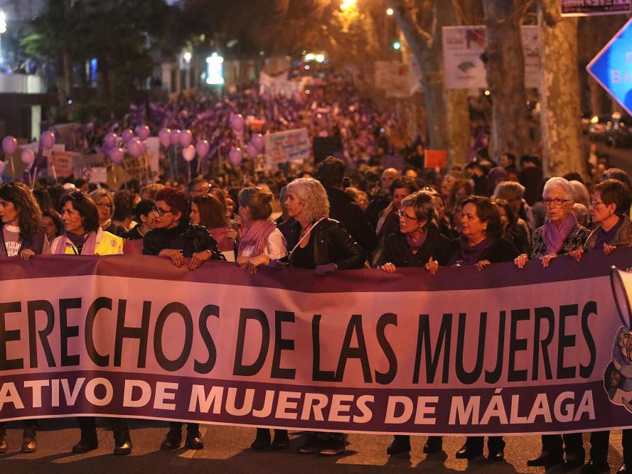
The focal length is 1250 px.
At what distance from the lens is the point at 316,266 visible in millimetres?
8055

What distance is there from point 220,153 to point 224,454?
2161cm

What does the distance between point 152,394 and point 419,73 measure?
104 ft

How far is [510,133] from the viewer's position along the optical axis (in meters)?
25.8

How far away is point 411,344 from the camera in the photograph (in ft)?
25.5

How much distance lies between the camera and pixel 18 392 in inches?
316

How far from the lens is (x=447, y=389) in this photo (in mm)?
7676

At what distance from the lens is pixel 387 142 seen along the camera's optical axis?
42.4 metres

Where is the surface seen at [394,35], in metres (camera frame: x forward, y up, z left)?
(62.07, 9.99, -3.87)

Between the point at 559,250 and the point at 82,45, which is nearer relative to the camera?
the point at 559,250

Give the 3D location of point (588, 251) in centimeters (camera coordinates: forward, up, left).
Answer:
(756, -9, -165)

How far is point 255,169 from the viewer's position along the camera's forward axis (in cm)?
2662

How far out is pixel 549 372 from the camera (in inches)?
297

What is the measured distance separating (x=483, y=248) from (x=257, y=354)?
62.6 inches

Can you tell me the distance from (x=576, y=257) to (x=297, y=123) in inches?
1359

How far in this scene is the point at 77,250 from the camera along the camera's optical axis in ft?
28.4

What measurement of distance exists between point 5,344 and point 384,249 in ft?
8.54

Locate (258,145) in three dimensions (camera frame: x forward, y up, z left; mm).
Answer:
(26546, 1942, 1219)

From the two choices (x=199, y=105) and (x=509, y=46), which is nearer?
(x=509, y=46)

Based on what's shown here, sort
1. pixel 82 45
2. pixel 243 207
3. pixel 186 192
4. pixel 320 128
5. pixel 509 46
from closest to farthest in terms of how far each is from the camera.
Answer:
pixel 243 207, pixel 186 192, pixel 509 46, pixel 320 128, pixel 82 45

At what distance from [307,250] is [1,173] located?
634 inches

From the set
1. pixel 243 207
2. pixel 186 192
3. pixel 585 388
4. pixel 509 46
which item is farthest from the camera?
pixel 509 46

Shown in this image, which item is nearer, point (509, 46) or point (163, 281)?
point (163, 281)
